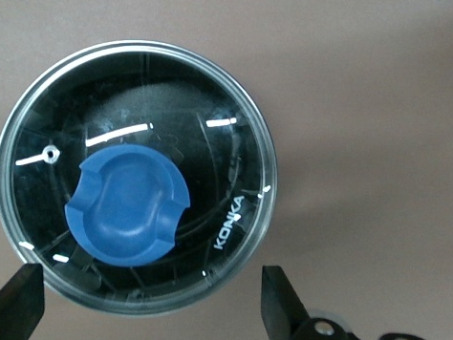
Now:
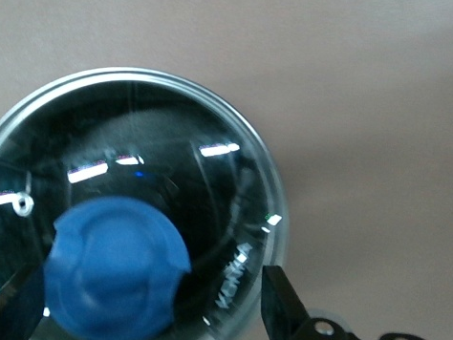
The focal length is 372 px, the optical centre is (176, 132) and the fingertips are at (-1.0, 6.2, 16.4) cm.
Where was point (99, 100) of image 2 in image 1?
[116, 70]
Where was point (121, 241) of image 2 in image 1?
[133, 181]
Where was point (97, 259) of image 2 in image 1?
[113, 195]
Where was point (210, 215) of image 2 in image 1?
[211, 180]
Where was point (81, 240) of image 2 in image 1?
[101, 179]
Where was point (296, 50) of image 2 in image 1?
[296, 32]
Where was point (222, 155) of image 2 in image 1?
[224, 126]
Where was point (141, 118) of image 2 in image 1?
[152, 91]
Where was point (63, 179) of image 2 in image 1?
[85, 135]
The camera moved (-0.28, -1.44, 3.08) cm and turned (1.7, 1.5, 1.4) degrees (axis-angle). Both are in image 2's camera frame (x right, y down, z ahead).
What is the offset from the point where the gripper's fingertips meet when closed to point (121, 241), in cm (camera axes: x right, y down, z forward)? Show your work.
In image 1: (133, 181)
Lens distortion: small
Corrected for the turn = (133, 181) rotated by (-1.7, -1.5, -1.4) degrees = (124, 194)
Disparity in y = 194 - 241 = -47 px
Pixels from centre = 194 - 132 = 62 px
Depth = (focal length * move down - pixels from centre * move ahead) / disparity = (372 * (-1.44) - 62 * 3.08) / (-47) = (-535.68 - 190.96) / (-47) = -726.64 / (-47) = 15.5 cm
Right of the camera = (x - centre x) * depth / focal length = (121 - 176) * 15.5 / 372 = -2.3 cm
Down from the camera = (y - centre y) * depth / focal length = (241 - 132) * 15.5 / 372 = 4.5 cm
Offset = (right, down, depth) - fingertips = (-2.3, 4.5, 15.5) - (-1.0, 6.2, 16.4) = (-1.3, -1.7, -0.9) cm
Between the fingers? maybe
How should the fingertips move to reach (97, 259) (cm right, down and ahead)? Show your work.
In image 1: (113, 195)
Lens distortion: small
Corrected for the turn = (113, 195) rotated by (-1.7, -1.5, -1.4) degrees = (104, 208)
Disparity in y = 208 - 259 = -51 px
Pixels from centre = 208 - 132 = 76 px
Depth = (focal length * move down - pixels from centre * move ahead) / disparity = (372 * (-1.44) - 76 * 3.08) / (-51) = (-535.68 - 234.08) / (-51) = -769.76 / (-51) = 15.1 cm
Right of the camera = (x - centre x) * depth / focal length = (97 - 176) * 15.1 / 372 = -3.2 cm
Down from the camera = (y - centre y) * depth / focal length = (259 - 132) * 15.1 / 372 = 5.2 cm
Offset = (right, down, depth) - fingertips = (-3.2, 5.2, 15.1) - (-1.0, 6.2, 16.4) = (-2.2, -1.0, -1.3) cm
Between the fingers? maybe
